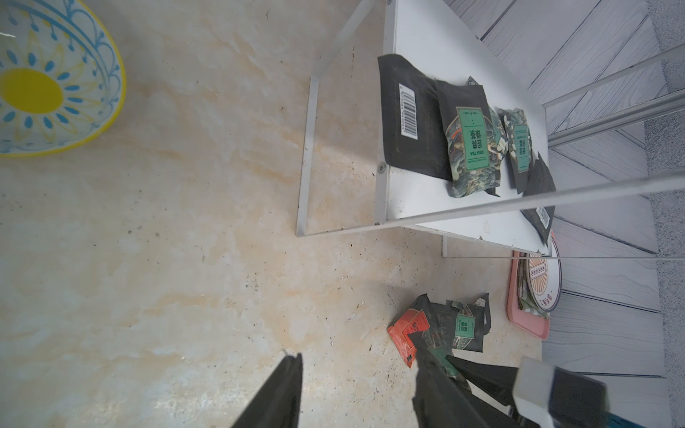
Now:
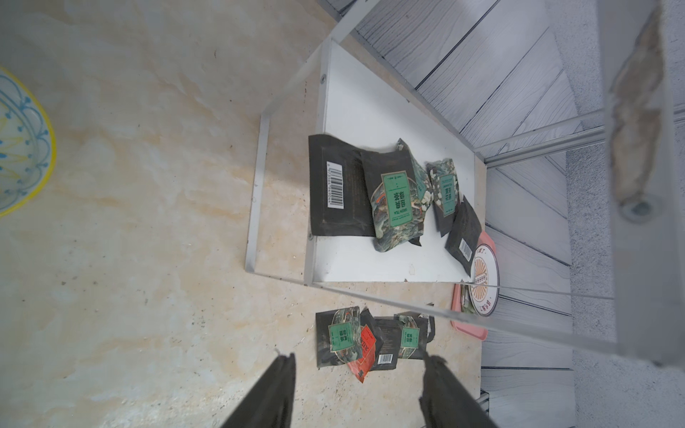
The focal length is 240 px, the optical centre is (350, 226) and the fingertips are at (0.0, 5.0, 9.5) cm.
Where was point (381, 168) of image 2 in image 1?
[456, 100]
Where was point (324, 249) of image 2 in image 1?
[397, 184]
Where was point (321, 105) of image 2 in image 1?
[389, 26]
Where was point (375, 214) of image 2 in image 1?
[451, 151]
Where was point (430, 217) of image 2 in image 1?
[504, 170]
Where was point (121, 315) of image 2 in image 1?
[180, 269]
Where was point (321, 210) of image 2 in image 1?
[395, 137]
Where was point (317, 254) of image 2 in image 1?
[390, 187]
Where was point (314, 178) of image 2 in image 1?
[386, 100]
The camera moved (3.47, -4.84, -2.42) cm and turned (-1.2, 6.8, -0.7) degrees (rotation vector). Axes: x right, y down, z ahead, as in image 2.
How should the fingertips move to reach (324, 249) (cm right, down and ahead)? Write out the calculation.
Match in image 1: (397, 184)
Lens distortion: small
Without the rotation = (397, 184) rotated by (1.2, -6.8, 0.7) degrees = (369, 180)
Disparity in y = 180 − 249 = -69 px
Pixels from centre = 180 − 226 = -46 px
Depth = (focal length × move down − pixels from centre × move ahead) ÷ disparity = (240 × (-4.84) − (-46) × (-2.42)) ÷ (-69) = (-1161.6 − 111.32) ÷ (-69) = -1272.92 ÷ (-69) = 18.4 cm
Right of the camera = (x − centre x) × depth ÷ focal length = (324 − 350) × 18.4 ÷ 240 = -2.0 cm
Down from the camera = (y − centre y) × depth ÷ focal length = (249 − 226) × 18.4 ÷ 240 = 1.8 cm
From the fingertips = (right, down, depth) − fingertips = (-2.0, 1.8, 18.4) − (0.0, 5.0, 9.5) = (-2.0, -3.2, 8.9) cm
Would closing now pinch that exact spot? no
